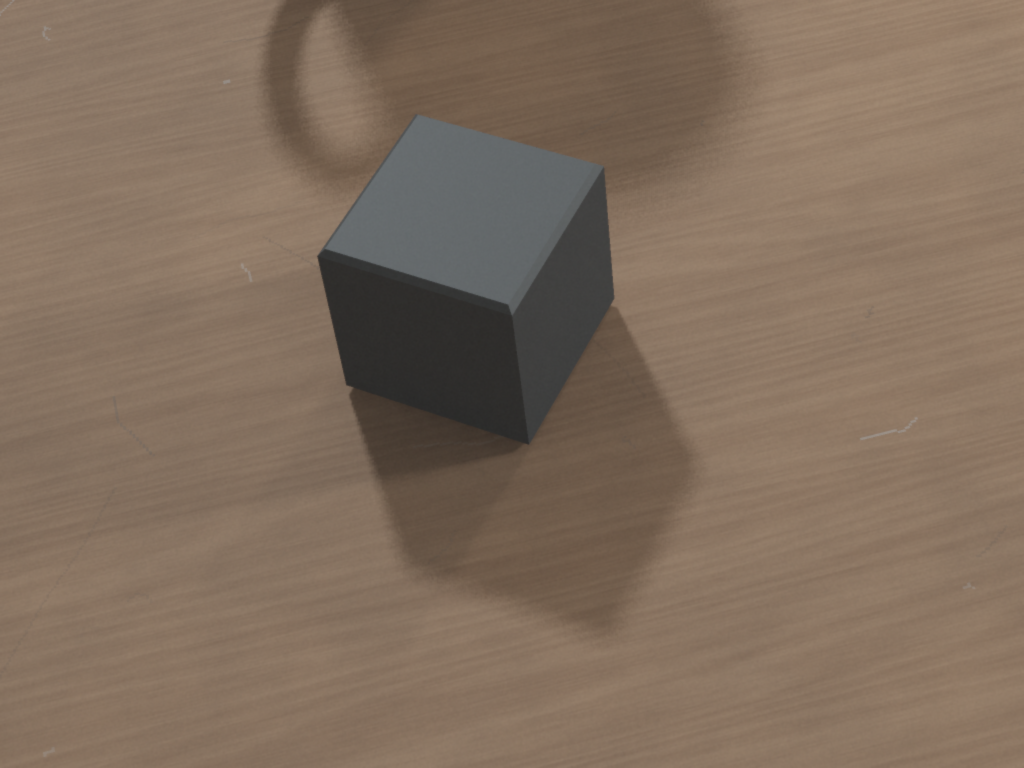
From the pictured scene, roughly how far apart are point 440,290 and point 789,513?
0.09 metres

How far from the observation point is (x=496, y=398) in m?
0.51

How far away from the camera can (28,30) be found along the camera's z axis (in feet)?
2.06

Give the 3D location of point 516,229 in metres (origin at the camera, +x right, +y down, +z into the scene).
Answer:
(0.001, -0.034, 0.498)

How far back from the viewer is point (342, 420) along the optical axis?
0.53m

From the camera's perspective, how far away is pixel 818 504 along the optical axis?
0.50m

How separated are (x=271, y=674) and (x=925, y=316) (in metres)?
0.17

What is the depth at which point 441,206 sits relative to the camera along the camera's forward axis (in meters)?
0.51

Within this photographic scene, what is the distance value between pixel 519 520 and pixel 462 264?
0.195ft

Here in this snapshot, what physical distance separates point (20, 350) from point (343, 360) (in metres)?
0.09

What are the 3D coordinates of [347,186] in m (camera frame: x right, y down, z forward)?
(-0.042, -0.050, 0.579)

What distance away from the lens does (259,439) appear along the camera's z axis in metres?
0.53

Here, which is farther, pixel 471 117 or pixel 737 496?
pixel 471 117

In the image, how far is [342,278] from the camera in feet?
1.65

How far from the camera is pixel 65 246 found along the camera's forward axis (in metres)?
0.57

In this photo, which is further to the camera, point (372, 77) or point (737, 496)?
point (372, 77)

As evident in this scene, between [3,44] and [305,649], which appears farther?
[3,44]
